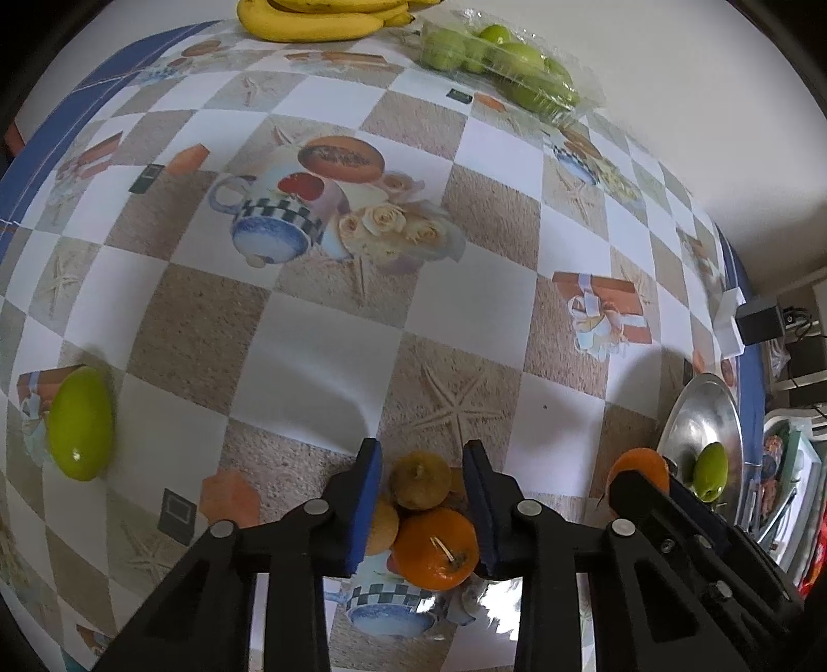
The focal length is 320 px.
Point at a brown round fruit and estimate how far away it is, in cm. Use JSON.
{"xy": [420, 479], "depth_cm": 12.0}
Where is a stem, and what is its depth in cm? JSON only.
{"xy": [449, 555], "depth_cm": 10.2}
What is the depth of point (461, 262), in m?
0.164
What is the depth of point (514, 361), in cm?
16.4
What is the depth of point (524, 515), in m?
0.075
